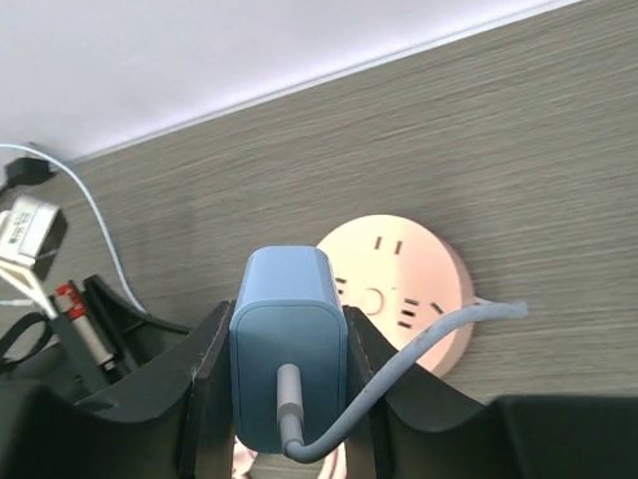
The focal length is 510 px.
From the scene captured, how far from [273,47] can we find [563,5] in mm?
191

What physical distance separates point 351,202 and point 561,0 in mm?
179

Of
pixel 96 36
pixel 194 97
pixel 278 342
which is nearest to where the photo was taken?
pixel 278 342

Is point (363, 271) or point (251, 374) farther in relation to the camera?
point (363, 271)

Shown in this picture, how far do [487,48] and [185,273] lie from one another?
0.873ft

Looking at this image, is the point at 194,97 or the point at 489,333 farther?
the point at 194,97

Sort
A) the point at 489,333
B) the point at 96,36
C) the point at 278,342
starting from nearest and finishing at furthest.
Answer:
1. the point at 278,342
2. the point at 489,333
3. the point at 96,36

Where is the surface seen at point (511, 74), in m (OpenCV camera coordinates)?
(0.120, -0.102, 0.322)

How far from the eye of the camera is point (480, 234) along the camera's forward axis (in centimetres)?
29.9

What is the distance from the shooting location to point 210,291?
375 millimetres

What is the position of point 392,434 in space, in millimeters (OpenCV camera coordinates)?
(11, 28, 72)

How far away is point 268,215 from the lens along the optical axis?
0.372m

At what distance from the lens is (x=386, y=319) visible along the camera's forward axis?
0.907ft

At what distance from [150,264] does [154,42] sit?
17.0 cm

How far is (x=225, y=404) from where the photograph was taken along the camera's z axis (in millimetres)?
116

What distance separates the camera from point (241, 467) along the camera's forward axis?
30.7 centimetres

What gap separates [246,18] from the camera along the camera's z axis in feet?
1.128

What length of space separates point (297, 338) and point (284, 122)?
30.0 centimetres

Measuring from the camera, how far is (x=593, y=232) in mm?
273

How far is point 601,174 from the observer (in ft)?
0.920

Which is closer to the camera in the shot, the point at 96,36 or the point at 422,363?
the point at 422,363

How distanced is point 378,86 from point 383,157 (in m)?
0.057

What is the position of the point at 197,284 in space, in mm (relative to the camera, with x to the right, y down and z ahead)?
(-93, 34, 382)
